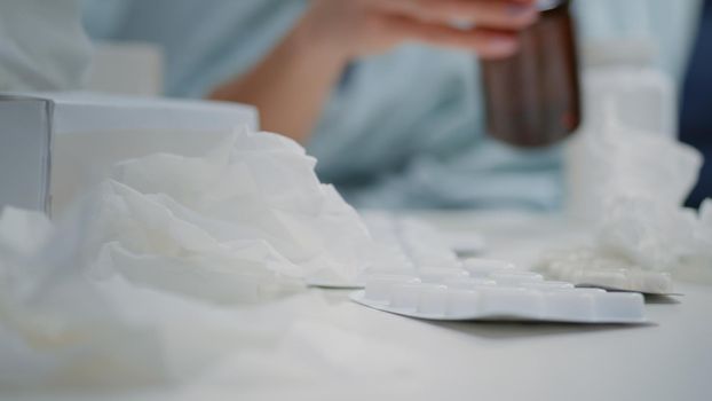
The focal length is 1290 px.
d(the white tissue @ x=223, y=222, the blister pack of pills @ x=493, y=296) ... 4.2 in
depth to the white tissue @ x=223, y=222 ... 18.3 in
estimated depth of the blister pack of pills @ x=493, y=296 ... 16.4 in
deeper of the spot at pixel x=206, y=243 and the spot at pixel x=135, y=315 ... The spot at pixel x=206, y=243
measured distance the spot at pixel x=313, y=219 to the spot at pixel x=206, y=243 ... 1.8 in
